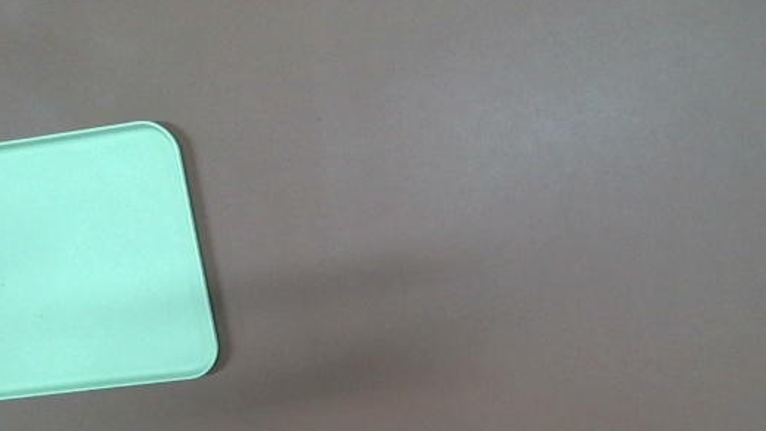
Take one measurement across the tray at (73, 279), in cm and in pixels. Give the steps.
Real size ≈ 26.8 cm
Opposite edges: (50, 136), (78, 389)
Size in pixels = sqrt((78 - 50)^2 + (389 - 136)^2) = 255 px
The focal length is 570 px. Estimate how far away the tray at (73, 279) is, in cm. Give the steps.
Depth = focal length * real size / size in pixels = 570 * 26.8 / 255 = 59.9 cm
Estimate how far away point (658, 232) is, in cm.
55.1
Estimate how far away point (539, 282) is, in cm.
56.8
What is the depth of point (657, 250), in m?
0.55
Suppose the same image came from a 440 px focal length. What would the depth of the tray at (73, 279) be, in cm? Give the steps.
Depth = focal length * real size / size in pixels = 440 * 26.8 / 255 = 46.2 cm
